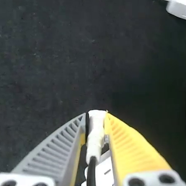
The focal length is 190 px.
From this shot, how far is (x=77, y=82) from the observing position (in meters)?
0.184

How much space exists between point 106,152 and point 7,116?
0.097 metres

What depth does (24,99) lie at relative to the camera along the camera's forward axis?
0.180 m

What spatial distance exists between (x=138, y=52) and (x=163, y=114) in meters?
0.067

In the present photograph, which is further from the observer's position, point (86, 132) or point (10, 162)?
point (10, 162)

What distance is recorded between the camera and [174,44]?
7.55 inches

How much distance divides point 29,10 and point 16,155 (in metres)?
0.137

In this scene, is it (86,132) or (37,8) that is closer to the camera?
(86,132)

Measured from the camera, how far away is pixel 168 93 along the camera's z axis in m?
0.189

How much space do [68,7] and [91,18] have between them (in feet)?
0.081

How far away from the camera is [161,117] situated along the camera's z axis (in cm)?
18.7

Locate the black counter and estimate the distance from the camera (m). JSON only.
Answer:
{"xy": [34, 54], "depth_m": 0.182}

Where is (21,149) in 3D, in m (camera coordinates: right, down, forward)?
(-0.065, 0.051, 0.177)

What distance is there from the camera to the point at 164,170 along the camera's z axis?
0.257ft

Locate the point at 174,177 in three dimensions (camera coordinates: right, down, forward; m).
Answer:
(0.032, 0.033, 0.074)

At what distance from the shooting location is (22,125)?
178 millimetres

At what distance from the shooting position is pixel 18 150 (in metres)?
0.177
